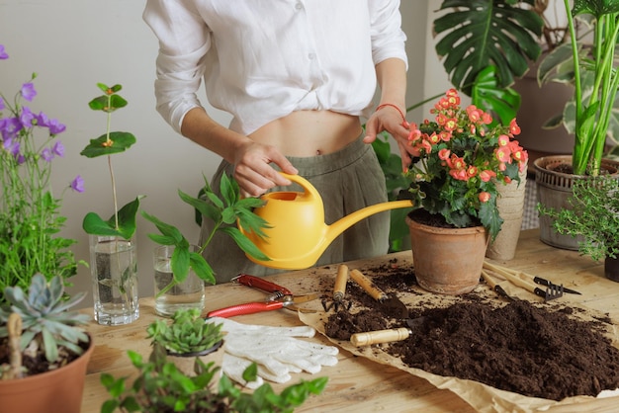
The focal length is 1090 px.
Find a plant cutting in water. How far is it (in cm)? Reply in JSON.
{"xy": [124, 213], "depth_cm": 167.1}
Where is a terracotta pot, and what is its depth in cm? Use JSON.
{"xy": [509, 218], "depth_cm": 196.2}
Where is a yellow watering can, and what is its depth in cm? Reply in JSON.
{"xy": [303, 226], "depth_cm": 177.3}
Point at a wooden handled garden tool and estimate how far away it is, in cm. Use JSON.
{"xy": [526, 283], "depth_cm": 185.1}
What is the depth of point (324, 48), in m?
1.995
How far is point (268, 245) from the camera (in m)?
1.782
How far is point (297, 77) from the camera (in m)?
1.977
